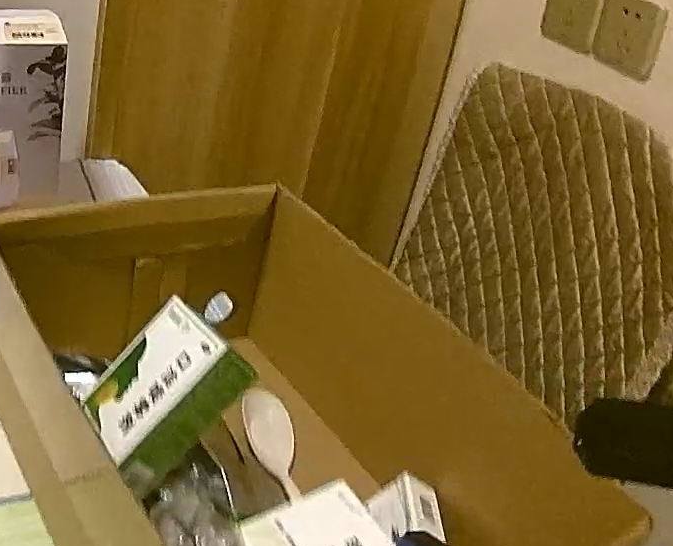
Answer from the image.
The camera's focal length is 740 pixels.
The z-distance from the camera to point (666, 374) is 30 in.
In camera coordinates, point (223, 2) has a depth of 31 in.
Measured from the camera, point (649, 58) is 30 in away.
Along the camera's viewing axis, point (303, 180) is 38 in out.
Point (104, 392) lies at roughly 14 in from the camera.
